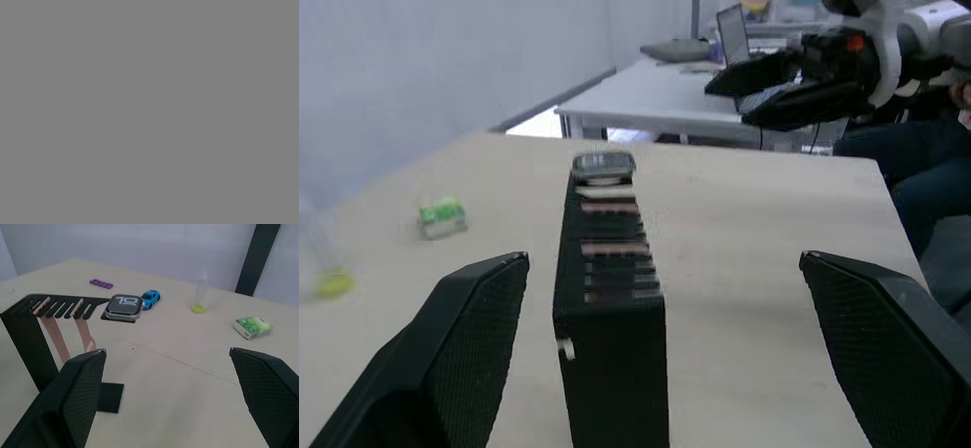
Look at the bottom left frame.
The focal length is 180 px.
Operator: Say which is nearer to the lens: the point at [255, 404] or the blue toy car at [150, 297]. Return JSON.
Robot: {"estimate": "point at [255, 404]"}
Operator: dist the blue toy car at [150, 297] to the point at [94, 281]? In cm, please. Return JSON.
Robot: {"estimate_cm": 24.8}
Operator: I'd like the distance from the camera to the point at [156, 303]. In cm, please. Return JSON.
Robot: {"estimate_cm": 56.9}
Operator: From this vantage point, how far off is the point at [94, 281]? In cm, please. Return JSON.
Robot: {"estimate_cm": 66.9}
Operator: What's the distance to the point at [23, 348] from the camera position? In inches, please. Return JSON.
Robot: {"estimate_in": 9.0}
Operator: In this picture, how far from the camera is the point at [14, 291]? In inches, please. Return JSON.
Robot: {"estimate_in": 23.9}
